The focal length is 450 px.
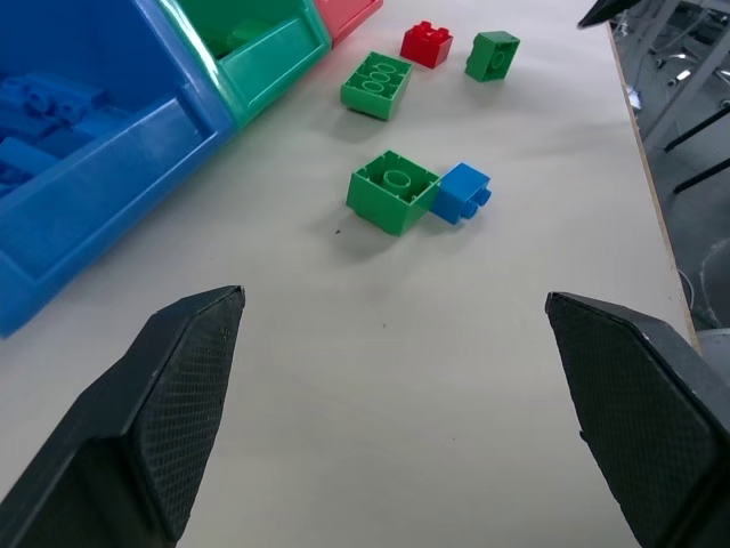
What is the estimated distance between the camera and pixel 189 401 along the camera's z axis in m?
0.07

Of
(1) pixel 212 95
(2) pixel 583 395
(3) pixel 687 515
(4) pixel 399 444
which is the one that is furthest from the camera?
(1) pixel 212 95

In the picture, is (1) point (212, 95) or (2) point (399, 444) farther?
(1) point (212, 95)

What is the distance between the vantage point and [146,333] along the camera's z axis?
7.3 centimetres

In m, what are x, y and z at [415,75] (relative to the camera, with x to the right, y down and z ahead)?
(0.038, -0.150, 0.337)

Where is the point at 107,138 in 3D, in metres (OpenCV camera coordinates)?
(-0.089, -0.047, 0.154)

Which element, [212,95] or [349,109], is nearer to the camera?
[212,95]

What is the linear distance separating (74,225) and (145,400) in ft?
0.35

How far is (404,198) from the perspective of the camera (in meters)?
0.21

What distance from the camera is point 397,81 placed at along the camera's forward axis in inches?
11.68

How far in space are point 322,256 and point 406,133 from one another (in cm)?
12.2

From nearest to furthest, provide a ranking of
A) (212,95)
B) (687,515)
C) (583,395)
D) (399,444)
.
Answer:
(687,515) → (583,395) → (399,444) → (212,95)

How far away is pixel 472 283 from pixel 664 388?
14.1cm

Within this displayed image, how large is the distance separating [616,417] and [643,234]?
0.22 metres

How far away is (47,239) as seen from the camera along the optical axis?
13.4 centimetres

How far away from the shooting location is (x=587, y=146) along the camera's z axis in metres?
0.31

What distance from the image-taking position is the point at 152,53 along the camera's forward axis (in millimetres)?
180

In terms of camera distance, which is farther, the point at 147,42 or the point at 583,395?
the point at 147,42

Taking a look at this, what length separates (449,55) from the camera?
37.5 cm

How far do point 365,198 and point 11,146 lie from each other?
137mm

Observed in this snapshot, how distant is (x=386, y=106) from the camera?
10.61 inches

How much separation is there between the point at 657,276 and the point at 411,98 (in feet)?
0.62

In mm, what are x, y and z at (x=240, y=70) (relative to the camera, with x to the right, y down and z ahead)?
(-59, -97, 213)
